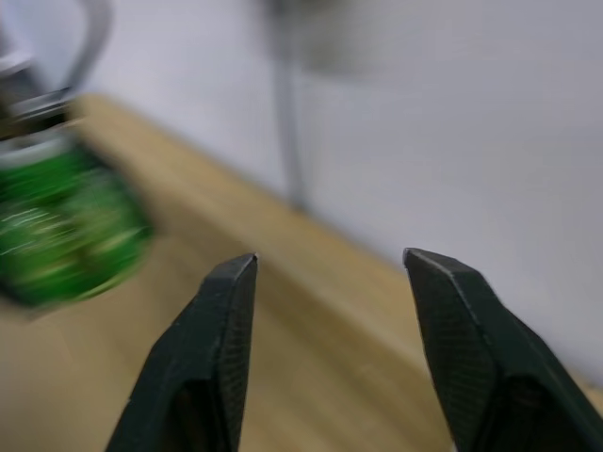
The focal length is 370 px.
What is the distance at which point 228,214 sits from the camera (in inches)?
12.05

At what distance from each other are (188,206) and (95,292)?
0.201 meters

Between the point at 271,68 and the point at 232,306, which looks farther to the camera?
the point at 271,68

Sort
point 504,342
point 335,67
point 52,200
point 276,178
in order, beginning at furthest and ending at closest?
point 276,178 → point 335,67 → point 52,200 → point 504,342

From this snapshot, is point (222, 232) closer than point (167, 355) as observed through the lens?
No

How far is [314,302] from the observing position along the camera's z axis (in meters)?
0.237

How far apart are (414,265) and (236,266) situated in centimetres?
4.5

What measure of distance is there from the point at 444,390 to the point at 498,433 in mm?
14

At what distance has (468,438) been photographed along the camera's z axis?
6.7 centimetres

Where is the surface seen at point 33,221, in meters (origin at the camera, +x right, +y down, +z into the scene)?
(-0.085, -0.002, 0.115)

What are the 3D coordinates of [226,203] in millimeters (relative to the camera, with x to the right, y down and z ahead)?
(-64, -20, 315)

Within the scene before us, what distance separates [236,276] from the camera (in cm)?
7.9

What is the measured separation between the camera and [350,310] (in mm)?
232

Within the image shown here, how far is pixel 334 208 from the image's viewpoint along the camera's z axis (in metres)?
0.325

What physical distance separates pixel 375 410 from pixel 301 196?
20.7 cm

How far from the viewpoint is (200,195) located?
0.328 meters

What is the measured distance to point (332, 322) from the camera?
8.87 inches

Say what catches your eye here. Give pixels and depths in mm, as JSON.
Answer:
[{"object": "green bottle", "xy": [66, 227], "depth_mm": 118}]
